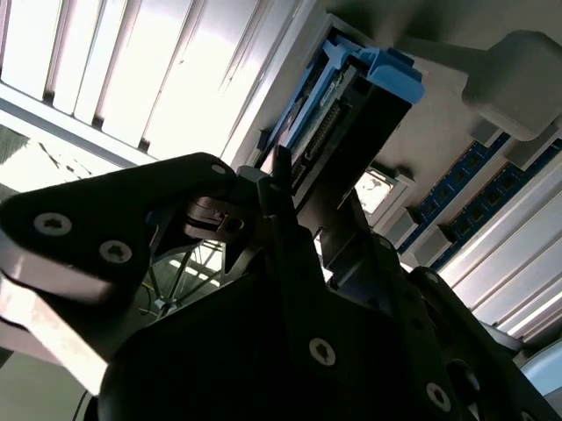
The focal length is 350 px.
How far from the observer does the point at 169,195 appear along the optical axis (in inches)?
3.54

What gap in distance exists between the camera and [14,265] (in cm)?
6.2

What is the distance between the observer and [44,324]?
6.6 cm

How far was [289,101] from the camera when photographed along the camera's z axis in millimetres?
257

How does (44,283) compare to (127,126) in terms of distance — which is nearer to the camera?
(44,283)

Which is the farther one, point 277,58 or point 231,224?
point 277,58

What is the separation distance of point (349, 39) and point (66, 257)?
226 millimetres

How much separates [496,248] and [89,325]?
358mm

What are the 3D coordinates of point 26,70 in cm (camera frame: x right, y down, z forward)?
(-19.3, -10.5, 26.2)

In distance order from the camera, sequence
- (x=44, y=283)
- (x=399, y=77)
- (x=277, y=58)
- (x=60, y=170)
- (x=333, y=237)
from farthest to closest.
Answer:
(x=60, y=170)
(x=277, y=58)
(x=333, y=237)
(x=399, y=77)
(x=44, y=283)

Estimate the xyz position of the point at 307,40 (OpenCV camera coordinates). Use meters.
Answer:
(0.020, -0.118, 0.243)

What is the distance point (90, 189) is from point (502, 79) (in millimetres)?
135

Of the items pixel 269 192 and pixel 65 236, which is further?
pixel 269 192

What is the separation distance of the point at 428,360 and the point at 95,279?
70mm

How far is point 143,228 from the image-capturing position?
3.00 inches

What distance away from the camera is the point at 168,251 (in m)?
0.108

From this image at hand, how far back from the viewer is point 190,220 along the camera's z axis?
11.0 cm

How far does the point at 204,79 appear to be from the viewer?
0.858 feet

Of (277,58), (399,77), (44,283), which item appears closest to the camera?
(44,283)

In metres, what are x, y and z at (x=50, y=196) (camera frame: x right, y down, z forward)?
(-0.049, -0.003, 0.073)

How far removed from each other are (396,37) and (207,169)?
0.644 ft

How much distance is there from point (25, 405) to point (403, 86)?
174.9 centimetres

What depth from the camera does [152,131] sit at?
28.3 cm
